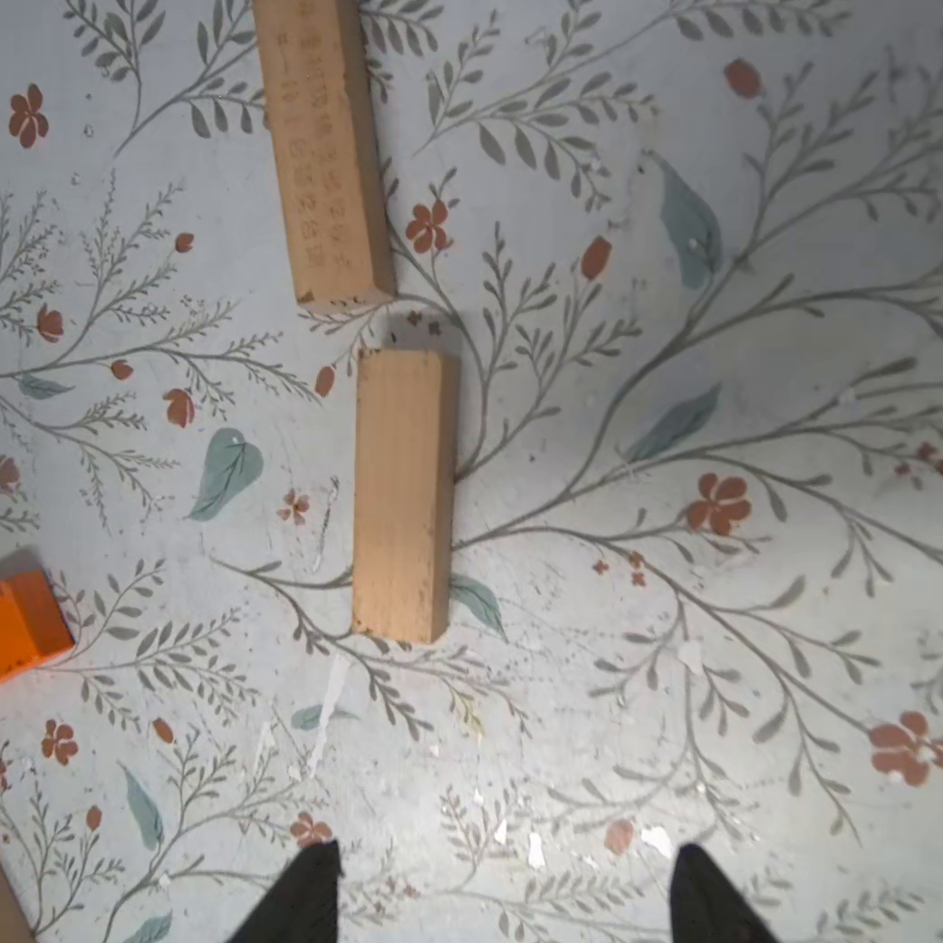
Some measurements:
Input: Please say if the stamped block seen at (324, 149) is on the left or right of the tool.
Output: left
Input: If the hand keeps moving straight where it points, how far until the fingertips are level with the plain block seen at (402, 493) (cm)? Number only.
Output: 9.2
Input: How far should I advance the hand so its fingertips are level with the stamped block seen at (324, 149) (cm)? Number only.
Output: 12.3
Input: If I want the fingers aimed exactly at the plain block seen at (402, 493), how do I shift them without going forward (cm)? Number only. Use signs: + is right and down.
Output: (-3.0, -2.2)
